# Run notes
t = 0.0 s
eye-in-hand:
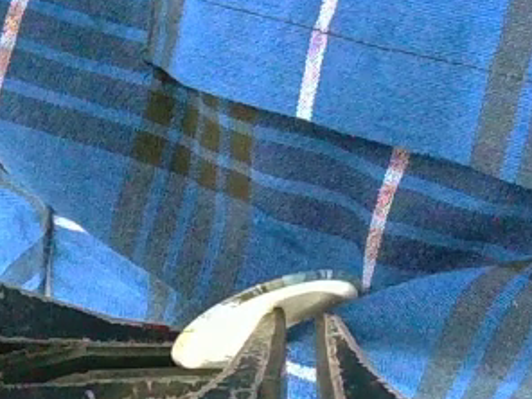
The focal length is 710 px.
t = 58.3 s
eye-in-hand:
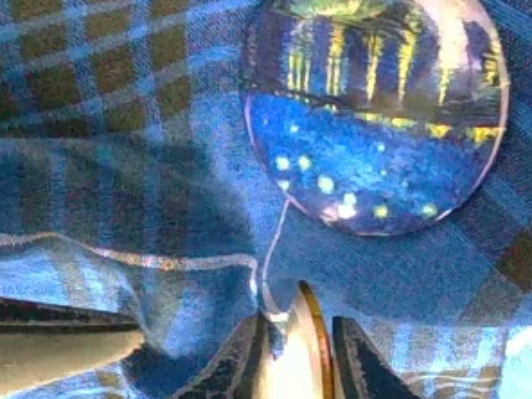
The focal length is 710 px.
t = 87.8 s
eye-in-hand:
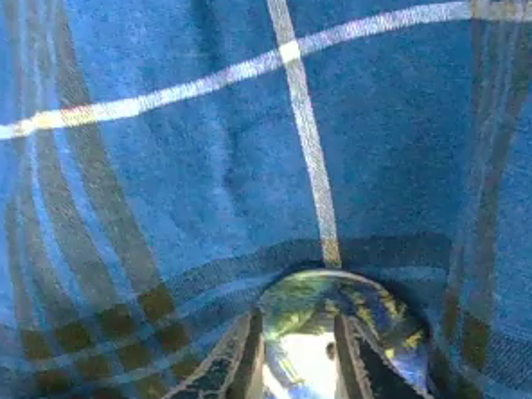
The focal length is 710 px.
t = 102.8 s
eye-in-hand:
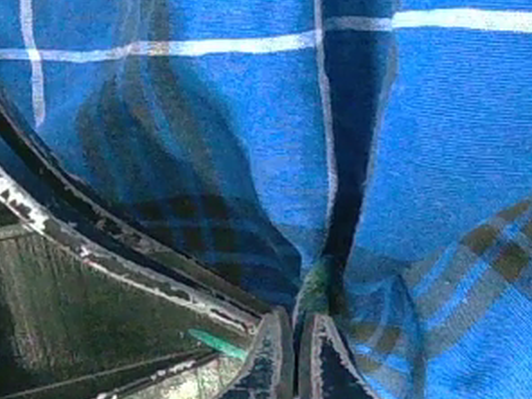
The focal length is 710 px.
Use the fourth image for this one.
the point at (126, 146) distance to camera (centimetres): 17.1
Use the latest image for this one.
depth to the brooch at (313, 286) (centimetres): 14.9
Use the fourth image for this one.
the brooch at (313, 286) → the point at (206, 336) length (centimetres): 2.5
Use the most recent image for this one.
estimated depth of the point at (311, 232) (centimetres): 14.4
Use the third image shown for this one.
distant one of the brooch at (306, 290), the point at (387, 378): brooch at (306, 290)
